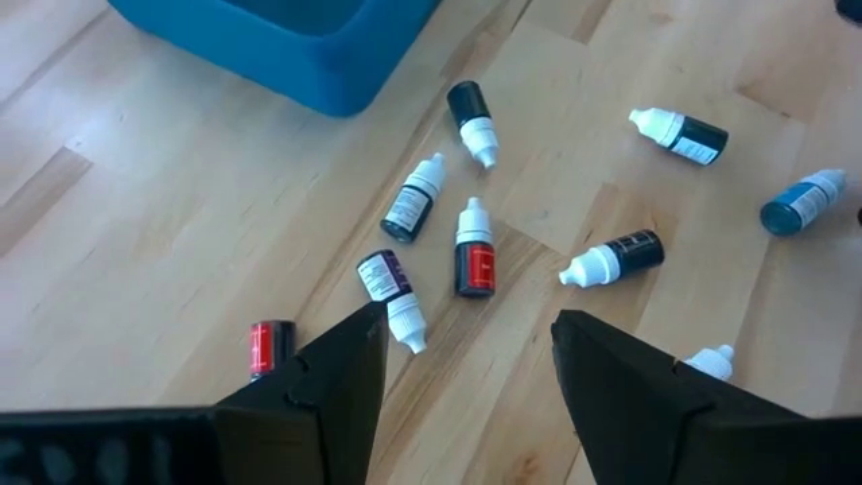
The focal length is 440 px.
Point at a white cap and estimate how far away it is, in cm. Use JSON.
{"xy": [474, 221], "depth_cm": 21.2}
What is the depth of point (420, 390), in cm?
20.1
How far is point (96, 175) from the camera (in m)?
0.235
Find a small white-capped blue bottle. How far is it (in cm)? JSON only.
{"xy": [788, 213], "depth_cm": 21.7}
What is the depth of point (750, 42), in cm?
28.2
